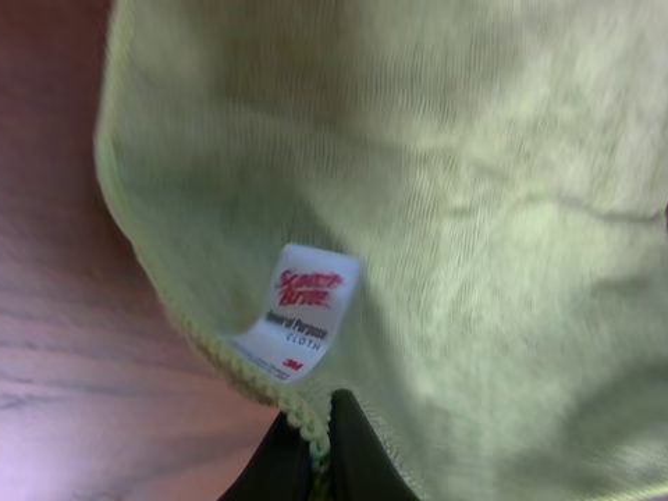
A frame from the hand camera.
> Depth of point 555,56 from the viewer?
20.4 centimetres
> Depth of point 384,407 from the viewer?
19.1 centimetres
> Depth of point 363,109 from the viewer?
16.5 centimetres
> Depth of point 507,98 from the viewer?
19.5 centimetres
